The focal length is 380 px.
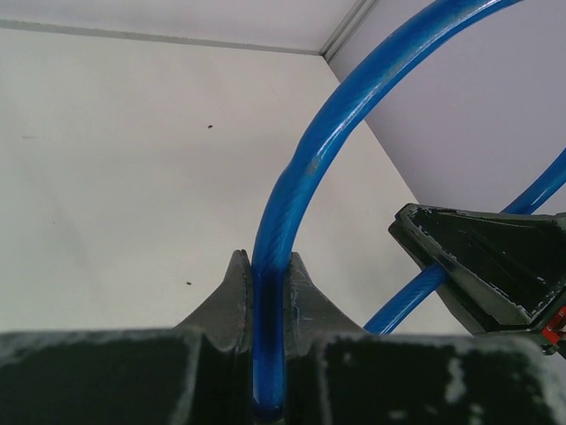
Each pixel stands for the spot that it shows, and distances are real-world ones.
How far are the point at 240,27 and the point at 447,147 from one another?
1.578 feet

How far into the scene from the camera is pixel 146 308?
0.407m

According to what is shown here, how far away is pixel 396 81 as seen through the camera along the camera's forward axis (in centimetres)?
10.8

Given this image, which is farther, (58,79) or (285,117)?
(285,117)

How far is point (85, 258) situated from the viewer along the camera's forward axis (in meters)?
0.400

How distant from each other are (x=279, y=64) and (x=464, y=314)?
2.266 ft

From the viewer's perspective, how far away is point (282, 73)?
0.783 metres

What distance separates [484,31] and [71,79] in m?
0.701

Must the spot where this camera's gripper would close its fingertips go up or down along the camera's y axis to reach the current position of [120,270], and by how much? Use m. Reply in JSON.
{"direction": "down", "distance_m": 0.046}

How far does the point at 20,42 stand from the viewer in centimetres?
49.3

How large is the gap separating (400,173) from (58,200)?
2.291 ft

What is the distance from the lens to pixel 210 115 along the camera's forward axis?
0.607 metres

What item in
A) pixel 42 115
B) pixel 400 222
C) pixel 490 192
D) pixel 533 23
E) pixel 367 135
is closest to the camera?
pixel 400 222

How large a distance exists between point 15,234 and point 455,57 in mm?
780

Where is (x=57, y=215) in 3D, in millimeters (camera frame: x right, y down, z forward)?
(-246, 3, 406)

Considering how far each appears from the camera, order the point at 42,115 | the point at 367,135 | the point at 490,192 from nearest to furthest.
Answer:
1. the point at 42,115
2. the point at 490,192
3. the point at 367,135

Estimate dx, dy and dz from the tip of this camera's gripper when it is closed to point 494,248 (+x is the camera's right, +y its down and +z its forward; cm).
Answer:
(11.8, 0.1, 5.6)

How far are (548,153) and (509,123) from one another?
8.4 cm

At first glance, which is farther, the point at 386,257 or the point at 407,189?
the point at 407,189

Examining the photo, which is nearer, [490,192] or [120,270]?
[120,270]

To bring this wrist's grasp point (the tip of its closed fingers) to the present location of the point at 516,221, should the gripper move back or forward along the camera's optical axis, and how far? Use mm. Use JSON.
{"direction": "forward", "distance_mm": 58}

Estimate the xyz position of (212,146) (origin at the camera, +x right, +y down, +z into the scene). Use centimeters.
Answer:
(-10.7, -10.0, 57.6)

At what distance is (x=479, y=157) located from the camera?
29.53 inches

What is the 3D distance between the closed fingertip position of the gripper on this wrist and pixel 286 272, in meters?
0.035

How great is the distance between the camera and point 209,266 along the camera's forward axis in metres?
0.473

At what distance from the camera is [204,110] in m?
0.607

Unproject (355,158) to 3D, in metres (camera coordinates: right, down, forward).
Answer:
(0.143, -0.108, 0.762)
